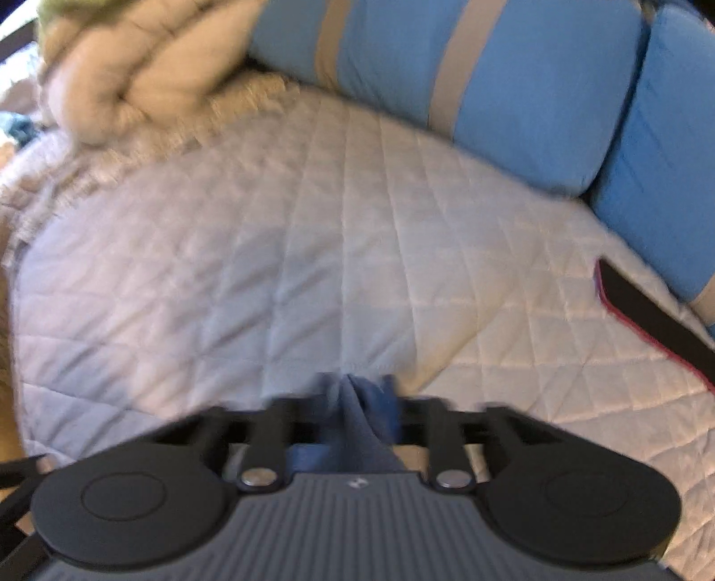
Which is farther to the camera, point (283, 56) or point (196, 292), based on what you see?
point (283, 56)

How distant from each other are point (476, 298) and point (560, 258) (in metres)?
0.11

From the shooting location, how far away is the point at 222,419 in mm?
72

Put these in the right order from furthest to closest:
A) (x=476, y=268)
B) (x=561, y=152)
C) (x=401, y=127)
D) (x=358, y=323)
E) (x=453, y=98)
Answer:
(x=401, y=127)
(x=453, y=98)
(x=561, y=152)
(x=476, y=268)
(x=358, y=323)

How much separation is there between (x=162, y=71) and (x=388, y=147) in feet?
1.25

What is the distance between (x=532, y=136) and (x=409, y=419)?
0.34m

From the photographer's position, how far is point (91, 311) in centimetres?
19.4

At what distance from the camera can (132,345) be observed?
181 mm

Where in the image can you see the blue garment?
[353,429]

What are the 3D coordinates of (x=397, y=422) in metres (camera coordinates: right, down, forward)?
(0.011, 0.032, 0.083)

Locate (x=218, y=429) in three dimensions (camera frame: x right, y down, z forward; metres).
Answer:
(-0.031, 0.029, 0.067)

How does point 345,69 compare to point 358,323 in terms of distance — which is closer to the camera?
point 358,323

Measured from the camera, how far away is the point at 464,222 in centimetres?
26.3

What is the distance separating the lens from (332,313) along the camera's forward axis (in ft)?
0.68

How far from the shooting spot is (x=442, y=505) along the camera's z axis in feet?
0.14

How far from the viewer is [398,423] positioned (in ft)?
0.27

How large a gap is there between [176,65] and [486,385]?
0.57 metres

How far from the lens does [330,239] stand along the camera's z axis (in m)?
0.25
